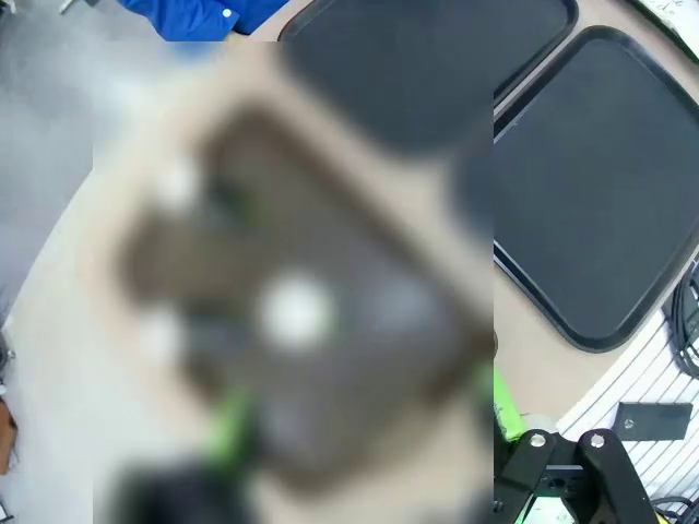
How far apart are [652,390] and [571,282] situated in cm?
30.6

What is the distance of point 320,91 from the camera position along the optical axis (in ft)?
1.402

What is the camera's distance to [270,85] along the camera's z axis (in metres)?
0.442

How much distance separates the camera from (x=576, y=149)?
1.206ft

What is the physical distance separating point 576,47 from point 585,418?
1.641 ft

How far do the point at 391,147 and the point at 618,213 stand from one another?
0.853ft

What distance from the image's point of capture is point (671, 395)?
1.469ft

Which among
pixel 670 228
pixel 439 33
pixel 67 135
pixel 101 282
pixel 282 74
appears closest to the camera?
pixel 670 228

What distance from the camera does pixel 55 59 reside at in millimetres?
1424

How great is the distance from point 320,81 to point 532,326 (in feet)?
1.177

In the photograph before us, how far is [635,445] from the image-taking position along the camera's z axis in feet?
1.477

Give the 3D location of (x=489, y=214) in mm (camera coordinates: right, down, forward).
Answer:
(143, -54, 384)

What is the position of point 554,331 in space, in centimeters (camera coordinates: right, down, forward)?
(21.0, 6.6, 36.5)

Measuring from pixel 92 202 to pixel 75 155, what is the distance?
1211 mm

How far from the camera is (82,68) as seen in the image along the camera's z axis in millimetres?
1371

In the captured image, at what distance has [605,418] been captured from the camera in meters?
0.468

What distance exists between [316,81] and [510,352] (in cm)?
36.9

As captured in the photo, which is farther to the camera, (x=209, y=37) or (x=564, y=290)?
(x=209, y=37)

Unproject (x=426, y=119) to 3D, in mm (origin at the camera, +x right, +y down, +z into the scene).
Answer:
(83, -159, 401)

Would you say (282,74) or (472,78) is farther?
(282,74)

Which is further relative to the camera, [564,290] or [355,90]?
[355,90]

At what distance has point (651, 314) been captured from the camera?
1.102ft

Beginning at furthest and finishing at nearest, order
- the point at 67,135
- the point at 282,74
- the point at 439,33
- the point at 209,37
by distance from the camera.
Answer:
1. the point at 67,135
2. the point at 209,37
3. the point at 282,74
4. the point at 439,33
